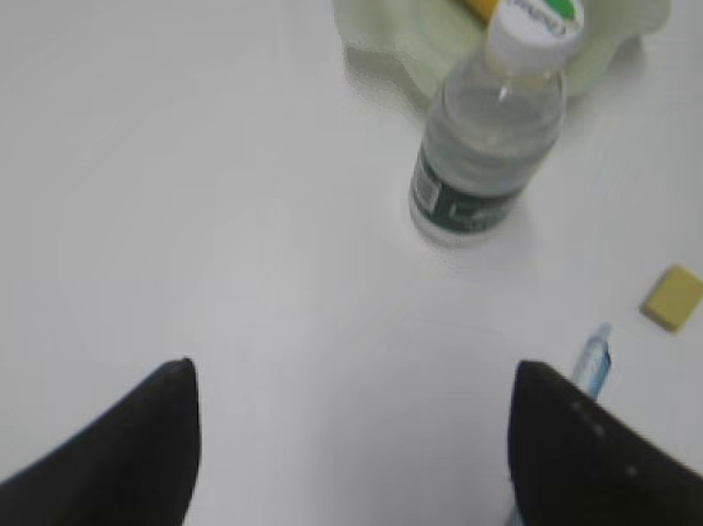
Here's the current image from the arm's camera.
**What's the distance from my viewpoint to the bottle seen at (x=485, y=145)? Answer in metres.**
Roughly 0.269 m.

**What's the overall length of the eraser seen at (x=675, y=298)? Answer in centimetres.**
Roughly 3.4 cm.

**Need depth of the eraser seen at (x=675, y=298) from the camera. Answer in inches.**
Roughly 13.7 in.

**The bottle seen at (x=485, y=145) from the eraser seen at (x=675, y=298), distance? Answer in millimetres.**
Roughly 161 mm.

